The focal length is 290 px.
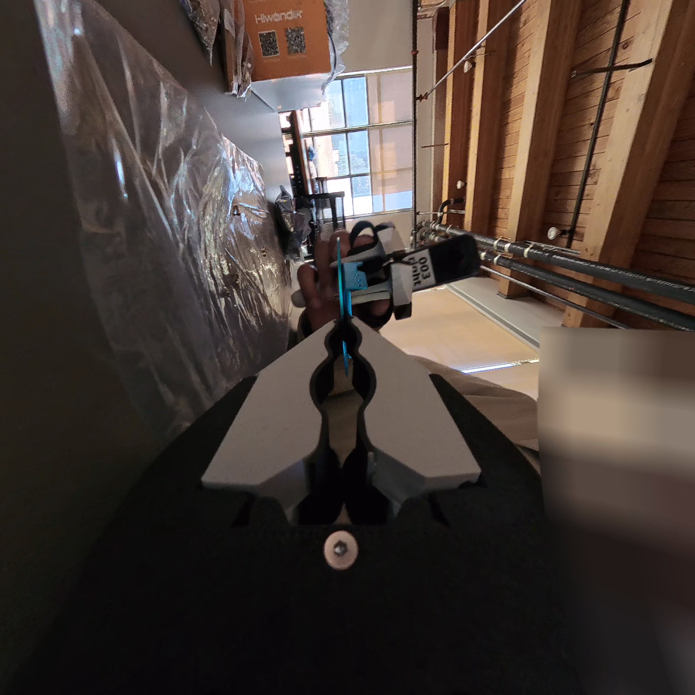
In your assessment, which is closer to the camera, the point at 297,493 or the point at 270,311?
the point at 297,493

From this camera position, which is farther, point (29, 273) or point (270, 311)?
point (270, 311)

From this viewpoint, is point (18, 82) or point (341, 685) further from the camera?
point (18, 82)

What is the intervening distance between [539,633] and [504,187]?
516.1 cm

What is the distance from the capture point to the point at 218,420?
79 mm

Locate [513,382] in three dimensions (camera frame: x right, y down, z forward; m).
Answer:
(1.415, 0.295, 2.491)

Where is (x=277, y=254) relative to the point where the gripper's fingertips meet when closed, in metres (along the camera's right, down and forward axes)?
(-0.083, -0.096, 0.193)

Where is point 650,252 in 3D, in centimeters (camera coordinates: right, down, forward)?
(248.9, -78.1, 239.6)

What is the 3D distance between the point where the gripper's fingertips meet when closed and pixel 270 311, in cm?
14.1

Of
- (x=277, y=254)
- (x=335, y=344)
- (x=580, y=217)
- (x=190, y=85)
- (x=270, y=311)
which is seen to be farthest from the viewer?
(x=580, y=217)

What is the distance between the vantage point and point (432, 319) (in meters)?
3.786

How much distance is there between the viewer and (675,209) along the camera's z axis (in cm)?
217.8

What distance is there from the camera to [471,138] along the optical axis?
418.9cm

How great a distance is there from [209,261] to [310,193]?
7.549ft

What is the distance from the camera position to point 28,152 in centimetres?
6.1

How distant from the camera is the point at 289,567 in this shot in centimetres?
4.7

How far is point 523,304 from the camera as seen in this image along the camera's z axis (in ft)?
12.053

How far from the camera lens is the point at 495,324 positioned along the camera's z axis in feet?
11.197

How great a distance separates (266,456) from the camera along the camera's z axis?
0.069 metres

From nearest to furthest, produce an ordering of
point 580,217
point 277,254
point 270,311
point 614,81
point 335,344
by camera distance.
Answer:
point 335,344 < point 270,311 < point 277,254 < point 614,81 < point 580,217

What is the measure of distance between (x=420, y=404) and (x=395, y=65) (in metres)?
6.896

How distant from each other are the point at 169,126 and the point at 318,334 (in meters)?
0.080

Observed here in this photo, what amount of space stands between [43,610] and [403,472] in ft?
0.233

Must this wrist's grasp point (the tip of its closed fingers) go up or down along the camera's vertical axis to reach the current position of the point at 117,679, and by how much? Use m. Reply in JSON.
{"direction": "down", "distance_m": 0.057}

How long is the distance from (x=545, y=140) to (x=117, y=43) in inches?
170.20

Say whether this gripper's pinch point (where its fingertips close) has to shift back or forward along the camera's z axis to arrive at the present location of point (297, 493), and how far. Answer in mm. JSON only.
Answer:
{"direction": "back", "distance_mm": 83}

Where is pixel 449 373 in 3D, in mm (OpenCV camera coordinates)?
(145, 37, 416)
